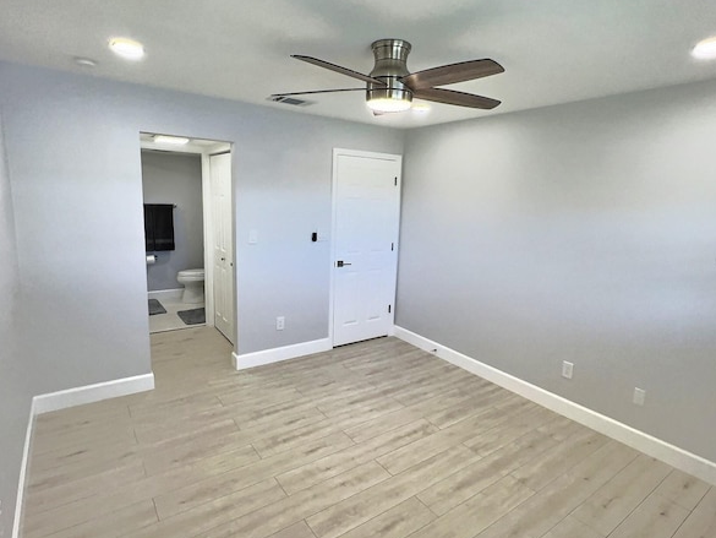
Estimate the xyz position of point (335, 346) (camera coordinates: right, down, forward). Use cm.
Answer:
(-24, 85, 451)

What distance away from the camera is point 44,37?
211cm

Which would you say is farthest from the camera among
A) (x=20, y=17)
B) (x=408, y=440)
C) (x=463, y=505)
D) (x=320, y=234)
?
(x=320, y=234)

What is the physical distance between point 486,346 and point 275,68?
2.95 meters

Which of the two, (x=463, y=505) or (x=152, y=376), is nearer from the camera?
(x=463, y=505)

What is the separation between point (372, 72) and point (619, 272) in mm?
2230

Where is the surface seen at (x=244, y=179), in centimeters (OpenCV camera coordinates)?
(-101, -80, 362)

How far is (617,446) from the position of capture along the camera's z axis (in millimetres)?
2829

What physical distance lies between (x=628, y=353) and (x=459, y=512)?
5.46 ft

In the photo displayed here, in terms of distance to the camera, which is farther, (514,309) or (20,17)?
(514,309)

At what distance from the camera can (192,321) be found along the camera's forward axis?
205 inches

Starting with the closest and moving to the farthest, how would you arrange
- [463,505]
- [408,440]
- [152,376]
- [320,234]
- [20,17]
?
1. [20,17]
2. [463,505]
3. [408,440]
4. [152,376]
5. [320,234]

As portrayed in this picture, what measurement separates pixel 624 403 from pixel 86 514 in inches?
135

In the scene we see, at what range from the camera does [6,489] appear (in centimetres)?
182

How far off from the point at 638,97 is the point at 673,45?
2.88 ft

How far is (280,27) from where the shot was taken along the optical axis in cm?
183

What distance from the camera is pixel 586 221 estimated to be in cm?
298

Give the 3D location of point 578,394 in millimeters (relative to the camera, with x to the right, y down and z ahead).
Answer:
(1736, 980, 3137)

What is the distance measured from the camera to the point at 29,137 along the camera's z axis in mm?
2741

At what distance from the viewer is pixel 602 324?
2955 millimetres

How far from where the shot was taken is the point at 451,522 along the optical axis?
7.05 feet

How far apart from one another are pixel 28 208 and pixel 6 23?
1277mm

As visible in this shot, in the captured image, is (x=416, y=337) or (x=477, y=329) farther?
(x=416, y=337)
